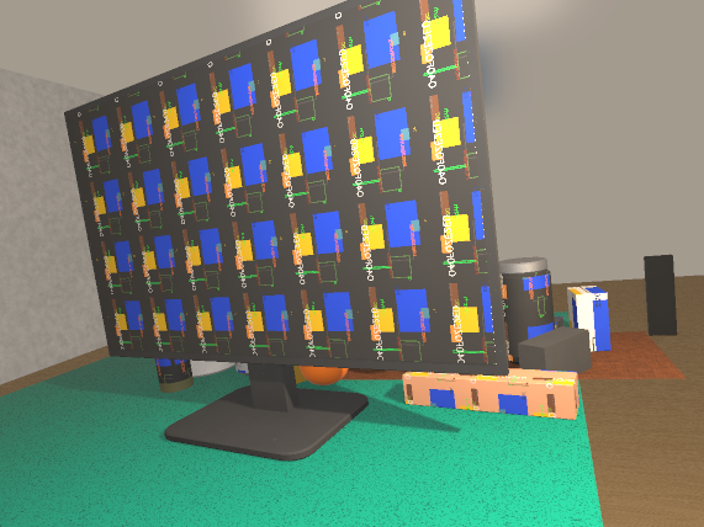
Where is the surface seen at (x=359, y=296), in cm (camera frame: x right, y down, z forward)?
(0.8, 3.5, 51.5)

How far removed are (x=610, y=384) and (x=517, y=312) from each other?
1.92 m

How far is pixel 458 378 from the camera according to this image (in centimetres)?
56.6

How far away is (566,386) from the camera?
50.7 cm

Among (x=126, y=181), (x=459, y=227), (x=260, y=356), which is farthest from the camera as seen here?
(x=126, y=181)

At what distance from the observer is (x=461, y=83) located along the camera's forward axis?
43.4cm

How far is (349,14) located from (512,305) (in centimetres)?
43.0

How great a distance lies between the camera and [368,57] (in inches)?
18.61

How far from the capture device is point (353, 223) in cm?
50.6

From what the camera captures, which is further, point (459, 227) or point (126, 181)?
point (126, 181)

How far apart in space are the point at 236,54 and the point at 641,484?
1654 mm

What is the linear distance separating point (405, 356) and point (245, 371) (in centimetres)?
38.8

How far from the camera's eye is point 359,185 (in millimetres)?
497

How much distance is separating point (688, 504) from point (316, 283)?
1446mm

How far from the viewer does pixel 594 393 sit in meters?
2.18

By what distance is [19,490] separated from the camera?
0.50 meters

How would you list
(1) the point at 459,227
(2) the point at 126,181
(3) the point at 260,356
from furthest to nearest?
(2) the point at 126,181
(3) the point at 260,356
(1) the point at 459,227

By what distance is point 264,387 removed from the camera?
61.3 cm

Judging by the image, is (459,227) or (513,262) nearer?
(459,227)

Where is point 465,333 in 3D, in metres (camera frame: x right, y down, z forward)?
(0.109, 0.067, 0.464)

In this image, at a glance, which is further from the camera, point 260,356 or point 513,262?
point 513,262

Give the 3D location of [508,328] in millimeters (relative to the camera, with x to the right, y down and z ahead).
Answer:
(223, 93, 691)

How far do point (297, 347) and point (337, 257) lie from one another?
0.12 m
